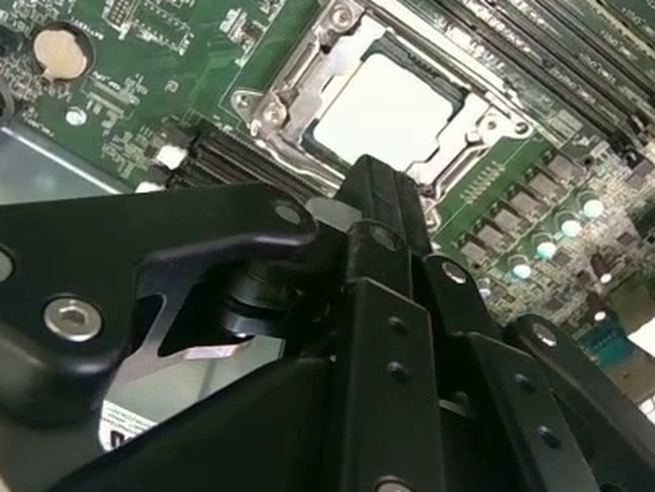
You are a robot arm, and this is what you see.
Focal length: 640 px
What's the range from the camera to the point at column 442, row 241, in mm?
286
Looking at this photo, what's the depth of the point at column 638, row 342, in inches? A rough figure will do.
11
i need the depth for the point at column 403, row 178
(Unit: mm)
160
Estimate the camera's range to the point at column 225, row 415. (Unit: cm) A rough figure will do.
7
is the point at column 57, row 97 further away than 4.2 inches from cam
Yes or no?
Yes
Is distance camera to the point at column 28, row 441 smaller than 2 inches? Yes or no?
No
